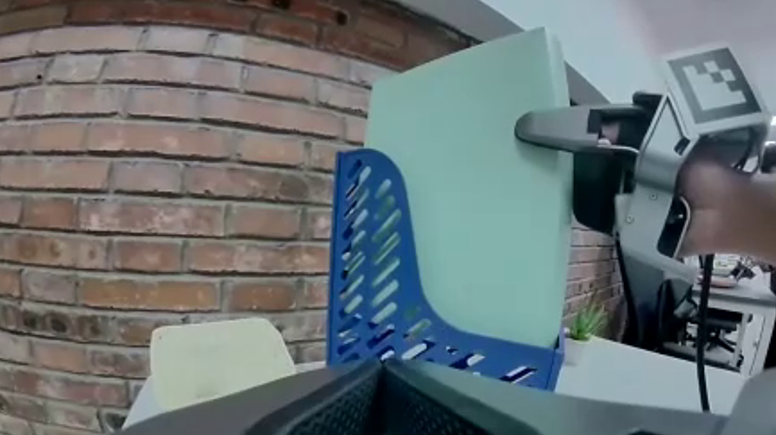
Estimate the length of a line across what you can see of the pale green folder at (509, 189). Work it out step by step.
Physical span ~ 15.3 cm
Edges: (406, 195), (571, 186)
Apparent span = sqrt((571 - 406)**2 + (195 - 186)**2) = 165 px
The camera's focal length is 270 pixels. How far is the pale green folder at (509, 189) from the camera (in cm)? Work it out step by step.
Depth = focal length * physical span / apparent span = 270 * 15.3 / 165 = 25.0 cm
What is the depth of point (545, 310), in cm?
20.0
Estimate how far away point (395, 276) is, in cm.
26.7
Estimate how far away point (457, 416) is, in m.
0.067
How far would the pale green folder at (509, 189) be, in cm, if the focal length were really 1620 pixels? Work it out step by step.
Depth = focal length * physical span / apparent span = 1620 * 15.3 / 165 = 150.2 cm
